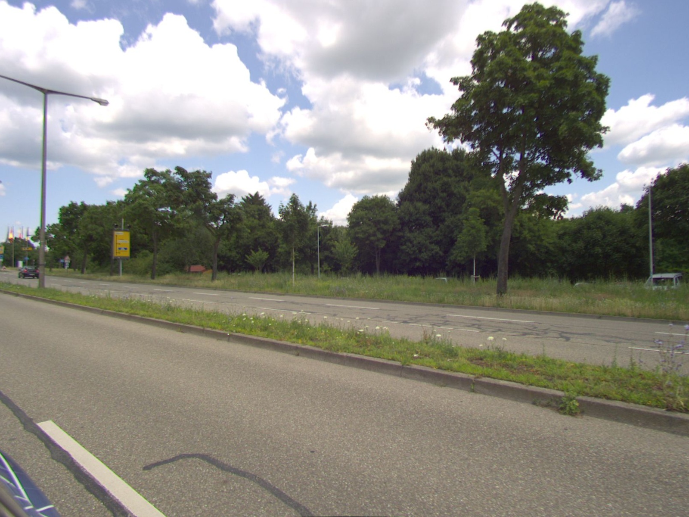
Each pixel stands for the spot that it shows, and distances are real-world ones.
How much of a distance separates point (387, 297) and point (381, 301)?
13.8 inches

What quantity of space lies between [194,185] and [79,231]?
107ft

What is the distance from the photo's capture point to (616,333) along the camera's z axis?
1032cm

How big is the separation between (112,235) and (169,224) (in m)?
13.0

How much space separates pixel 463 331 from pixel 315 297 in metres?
14.5

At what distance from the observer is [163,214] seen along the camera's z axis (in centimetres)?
4125

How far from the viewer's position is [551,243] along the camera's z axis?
3707cm

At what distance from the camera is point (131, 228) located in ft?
170

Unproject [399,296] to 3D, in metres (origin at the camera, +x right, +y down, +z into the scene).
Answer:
(2.72, 1.80, 21.00)

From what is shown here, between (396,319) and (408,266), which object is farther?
(408,266)

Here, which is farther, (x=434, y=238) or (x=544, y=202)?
(x=434, y=238)

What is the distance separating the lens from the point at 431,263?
44290mm

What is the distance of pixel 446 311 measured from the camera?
17.0m

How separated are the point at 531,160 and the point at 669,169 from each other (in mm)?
21721

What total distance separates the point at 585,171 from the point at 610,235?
21418 millimetres

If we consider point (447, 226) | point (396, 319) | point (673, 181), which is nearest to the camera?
point (396, 319)

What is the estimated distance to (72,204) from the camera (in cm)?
5862

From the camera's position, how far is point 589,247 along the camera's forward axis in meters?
36.8

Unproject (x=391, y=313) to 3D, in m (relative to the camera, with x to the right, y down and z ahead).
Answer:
(1.75, 1.95, 15.84)

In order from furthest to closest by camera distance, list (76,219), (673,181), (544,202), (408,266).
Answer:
(76,219) > (408,266) > (673,181) > (544,202)

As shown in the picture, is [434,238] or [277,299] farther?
[434,238]

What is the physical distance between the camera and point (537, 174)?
17342 mm

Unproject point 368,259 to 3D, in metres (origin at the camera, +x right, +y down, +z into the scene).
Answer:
(3.16, 0.13, 54.63)
